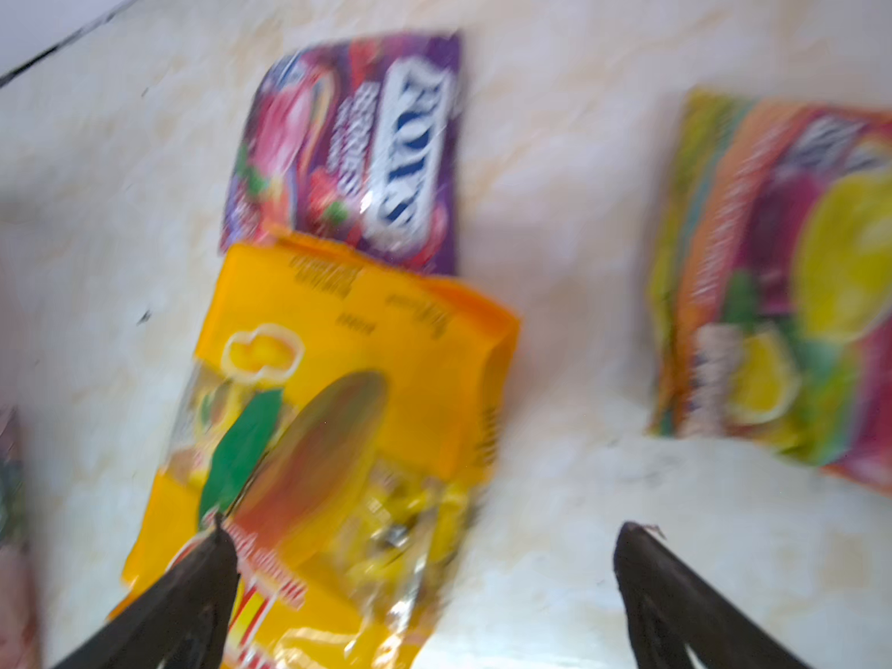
Out of the purple pouch at (354, 150) and the yellow pouch at (354, 369), the one positioned closer to the gripper's fingertips is the yellow pouch.
The gripper backs away from the orange pouch at (342, 425) by moving to the right.
For the orange pouch at (342, 425) versus the purple pouch at (354, 150) in the camera frame, the vertical direction is down.
